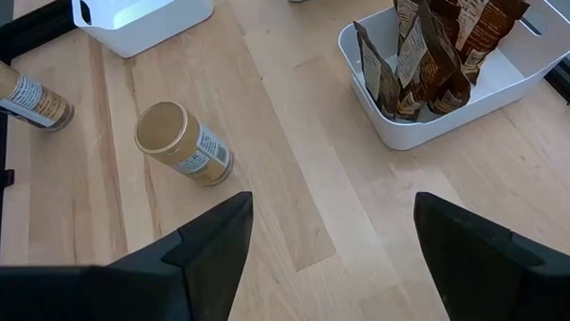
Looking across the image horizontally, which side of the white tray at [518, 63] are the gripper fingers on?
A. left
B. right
A

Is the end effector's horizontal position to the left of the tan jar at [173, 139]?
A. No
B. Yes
A

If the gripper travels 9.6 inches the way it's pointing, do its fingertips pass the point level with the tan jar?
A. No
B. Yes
B

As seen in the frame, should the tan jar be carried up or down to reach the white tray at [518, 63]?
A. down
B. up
B

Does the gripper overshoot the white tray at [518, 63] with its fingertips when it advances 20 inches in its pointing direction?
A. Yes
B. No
A

